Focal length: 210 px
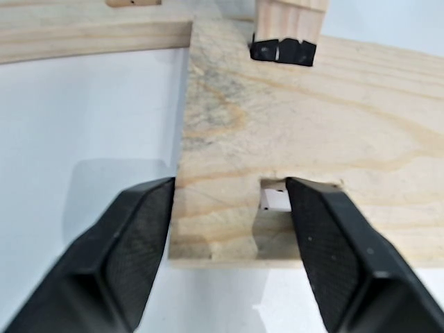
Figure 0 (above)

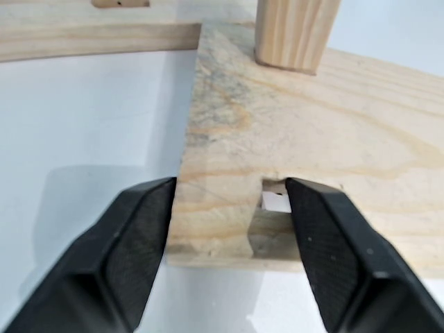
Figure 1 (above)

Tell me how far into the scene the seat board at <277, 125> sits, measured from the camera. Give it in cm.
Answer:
11.6
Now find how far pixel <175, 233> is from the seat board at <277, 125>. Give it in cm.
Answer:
7.7
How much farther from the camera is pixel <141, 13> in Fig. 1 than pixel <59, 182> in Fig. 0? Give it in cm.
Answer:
4.2
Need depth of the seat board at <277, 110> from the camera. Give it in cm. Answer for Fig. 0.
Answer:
11.7
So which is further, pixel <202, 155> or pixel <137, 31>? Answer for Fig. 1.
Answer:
pixel <137, 31>
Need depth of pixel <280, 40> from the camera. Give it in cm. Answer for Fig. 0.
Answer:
12.6
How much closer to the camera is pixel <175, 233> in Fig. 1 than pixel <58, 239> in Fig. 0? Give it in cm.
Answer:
2.4
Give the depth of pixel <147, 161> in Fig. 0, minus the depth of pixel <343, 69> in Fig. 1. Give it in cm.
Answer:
-2.1
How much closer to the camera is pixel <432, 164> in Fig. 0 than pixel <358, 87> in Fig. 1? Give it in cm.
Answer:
2.7
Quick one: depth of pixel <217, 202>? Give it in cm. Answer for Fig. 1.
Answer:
9.0
